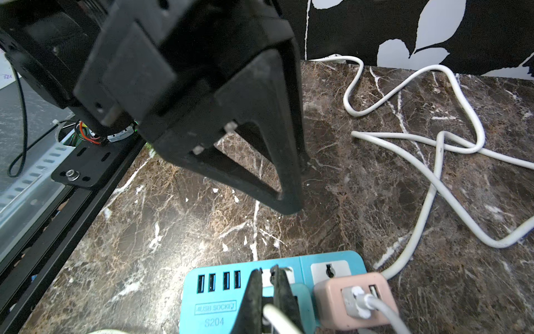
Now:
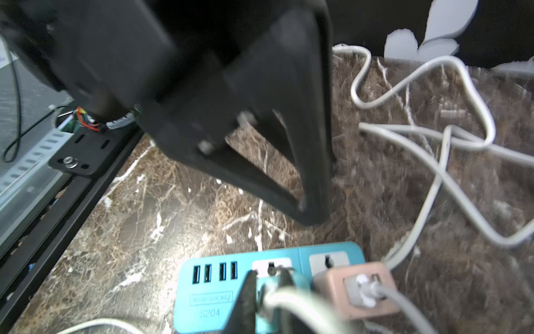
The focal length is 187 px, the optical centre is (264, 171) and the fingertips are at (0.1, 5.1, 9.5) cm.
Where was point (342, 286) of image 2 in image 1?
[339, 296]
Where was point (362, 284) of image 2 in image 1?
[357, 296]
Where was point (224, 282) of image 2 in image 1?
[227, 291]
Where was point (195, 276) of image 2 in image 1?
[199, 285]
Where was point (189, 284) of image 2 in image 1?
[193, 293]
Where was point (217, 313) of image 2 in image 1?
[221, 322]
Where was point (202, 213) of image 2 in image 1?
[198, 222]
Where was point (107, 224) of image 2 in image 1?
[107, 235]
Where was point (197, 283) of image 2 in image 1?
[201, 292]
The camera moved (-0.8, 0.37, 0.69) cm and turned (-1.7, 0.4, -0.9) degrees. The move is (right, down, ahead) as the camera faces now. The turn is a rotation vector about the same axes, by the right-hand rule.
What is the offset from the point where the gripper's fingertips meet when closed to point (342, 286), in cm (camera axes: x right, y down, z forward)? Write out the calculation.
In image 1: (339, 296)
Lens distortion: small
Corrected for the turn = (339, 296) rotated by (1.7, -0.4, 0.9) degrees = (334, 289)
Disparity in x = 334 − 342 = -8 px, too small to triangulate
Depth by eye ≈ 11.1 cm
Right of the camera ≈ 4.6 cm
Down from the camera ≈ 6.3 cm
Offset = (right, down, depth) − fingertips = (4.6, 6.3, 11.1) − (0.1, 5.1, 9.5) = (4.5, 1.2, 1.6) cm
Would closing now pinch that exact spot? no
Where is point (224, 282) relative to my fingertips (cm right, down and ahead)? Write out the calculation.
In image 1: (227, 291)
Lens distortion: small
Corrected for the turn = (227, 291) rotated by (1.7, -0.4, 0.9) degrees = (225, 283)
Disparity in x = 225 − 224 = 1 px, too small to triangulate
Depth by eye ≈ 15.2 cm
Right of the camera ≈ -3.3 cm
Down from the camera ≈ 8.4 cm
Offset = (right, down, depth) − fingertips = (-3.3, 8.4, 15.2) − (0.1, 5.1, 9.5) = (-3.4, 3.3, 5.7) cm
Would closing now pinch that exact spot? no
